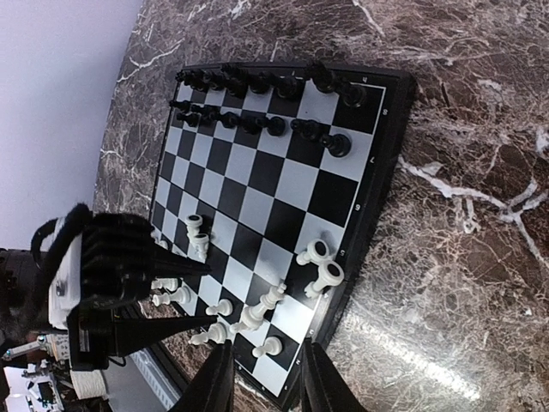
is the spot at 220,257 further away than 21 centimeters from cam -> yep
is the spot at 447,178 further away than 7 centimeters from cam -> yep
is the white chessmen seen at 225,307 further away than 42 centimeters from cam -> nope
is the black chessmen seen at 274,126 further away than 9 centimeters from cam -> yep
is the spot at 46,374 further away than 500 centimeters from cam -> nope
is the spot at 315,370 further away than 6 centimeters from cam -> yep
